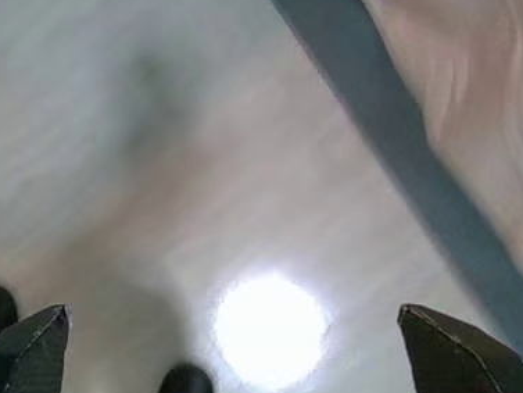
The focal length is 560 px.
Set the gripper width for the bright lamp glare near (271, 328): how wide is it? 13.8 cm
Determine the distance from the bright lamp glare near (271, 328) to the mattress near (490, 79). 37.5 cm
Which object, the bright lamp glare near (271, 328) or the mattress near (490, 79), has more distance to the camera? the bright lamp glare
